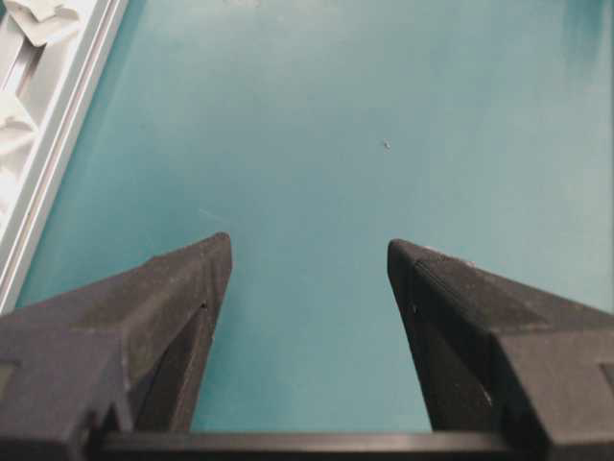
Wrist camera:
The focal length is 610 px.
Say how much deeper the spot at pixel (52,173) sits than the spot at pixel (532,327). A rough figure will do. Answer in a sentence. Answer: Measured from the camera, the spot at pixel (52,173) sits behind the spot at pixel (532,327) by 5 inches.
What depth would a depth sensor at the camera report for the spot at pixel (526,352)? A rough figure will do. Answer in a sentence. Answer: The spot at pixel (526,352) appears at a camera distance of 4 inches.
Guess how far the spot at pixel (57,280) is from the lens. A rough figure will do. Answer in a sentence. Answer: From where the picture was taken, the spot at pixel (57,280) is about 8 inches away.
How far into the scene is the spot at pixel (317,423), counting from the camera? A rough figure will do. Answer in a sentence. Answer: The z-distance from the camera to the spot at pixel (317,423) is 8 inches.
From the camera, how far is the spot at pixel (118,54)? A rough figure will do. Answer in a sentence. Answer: Measured from the camera, the spot at pixel (118,54) is 10 inches away.
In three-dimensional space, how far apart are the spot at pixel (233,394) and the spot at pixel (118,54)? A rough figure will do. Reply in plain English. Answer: Straight-line distance, the spot at pixel (233,394) to the spot at pixel (118,54): 6 inches.
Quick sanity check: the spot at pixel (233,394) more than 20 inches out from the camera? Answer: nope
